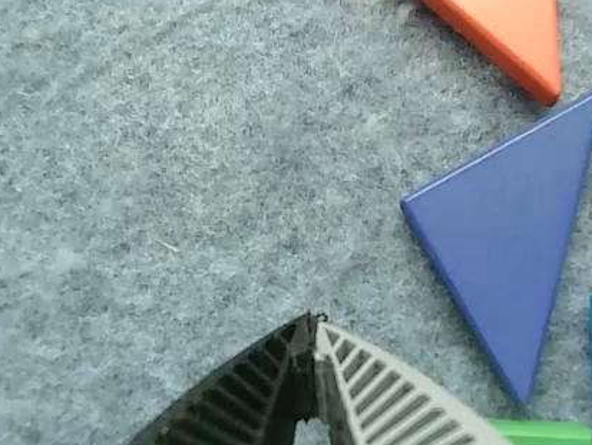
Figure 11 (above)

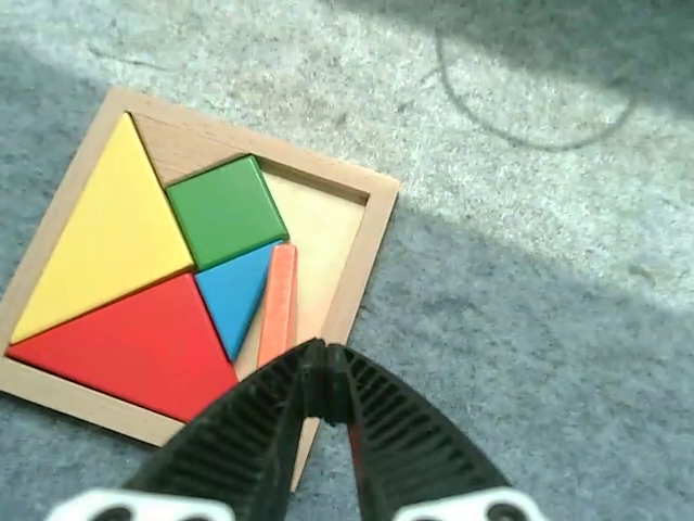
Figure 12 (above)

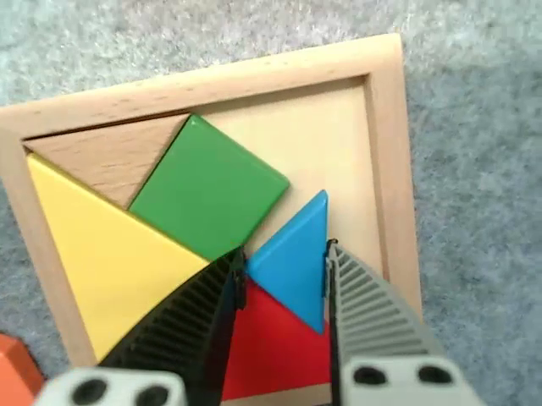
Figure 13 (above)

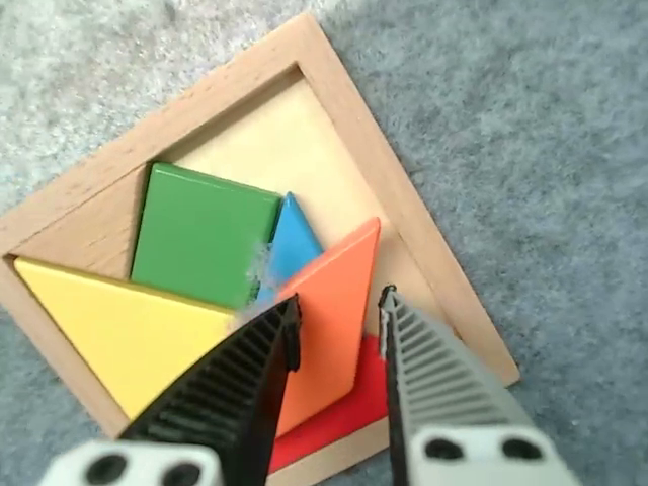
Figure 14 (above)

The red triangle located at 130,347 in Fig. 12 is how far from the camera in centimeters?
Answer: 17.2 centimetres
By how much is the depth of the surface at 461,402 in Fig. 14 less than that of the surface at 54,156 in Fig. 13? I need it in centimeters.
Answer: 2.5 centimetres
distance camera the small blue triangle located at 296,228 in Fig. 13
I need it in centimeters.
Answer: 11.3 centimetres
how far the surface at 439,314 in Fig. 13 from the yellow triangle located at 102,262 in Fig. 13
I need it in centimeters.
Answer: 11.8 centimetres
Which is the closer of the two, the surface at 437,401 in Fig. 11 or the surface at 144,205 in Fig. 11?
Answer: the surface at 437,401 in Fig. 11
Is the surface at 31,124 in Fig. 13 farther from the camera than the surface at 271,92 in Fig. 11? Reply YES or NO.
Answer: NO
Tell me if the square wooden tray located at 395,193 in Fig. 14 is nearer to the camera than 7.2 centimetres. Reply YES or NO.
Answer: NO
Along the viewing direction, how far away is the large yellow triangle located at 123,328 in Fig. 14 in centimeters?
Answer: 13.6 centimetres
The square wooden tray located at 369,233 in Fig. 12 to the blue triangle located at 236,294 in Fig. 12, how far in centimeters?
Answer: 5.4 centimetres
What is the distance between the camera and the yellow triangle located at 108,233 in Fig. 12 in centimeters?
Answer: 17.9 centimetres
